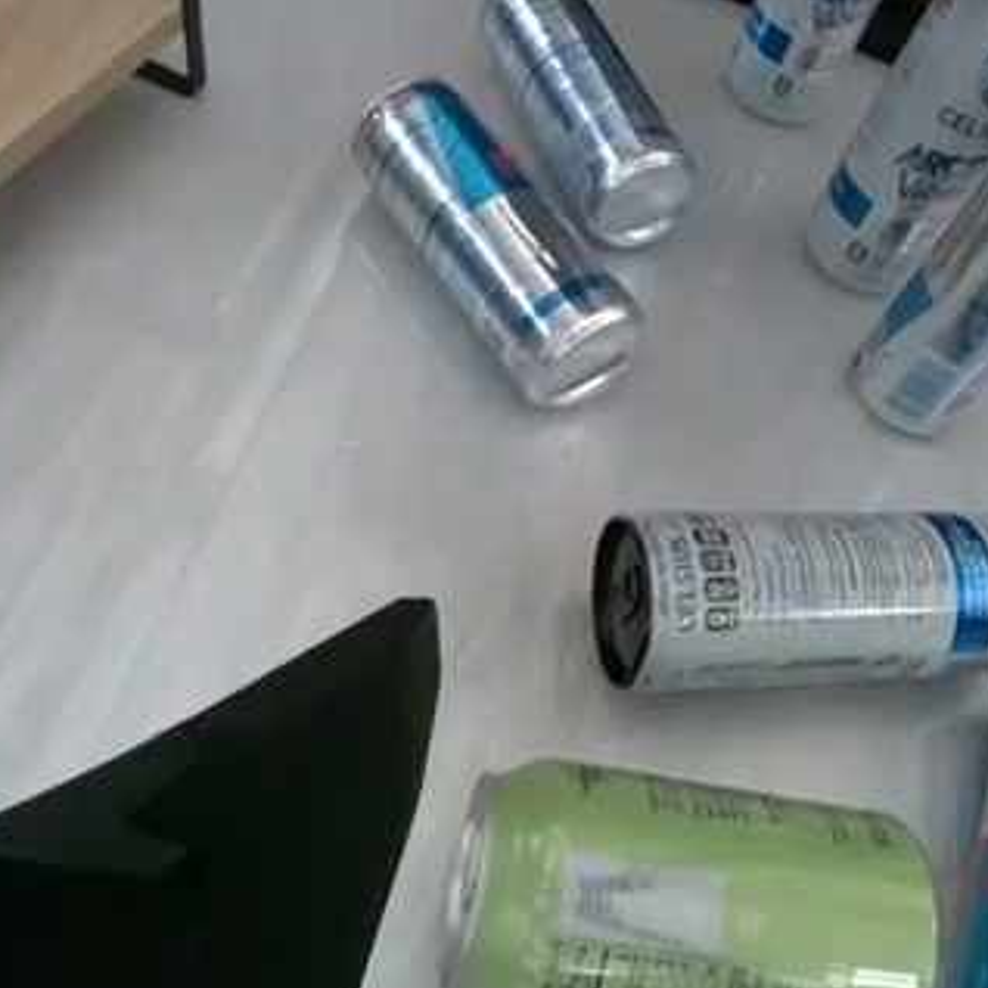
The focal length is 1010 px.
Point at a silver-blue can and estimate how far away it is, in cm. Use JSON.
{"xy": [557, 315], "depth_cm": 36.4}
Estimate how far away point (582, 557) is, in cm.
36.5
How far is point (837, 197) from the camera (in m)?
0.460
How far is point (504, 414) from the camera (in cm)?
38.9
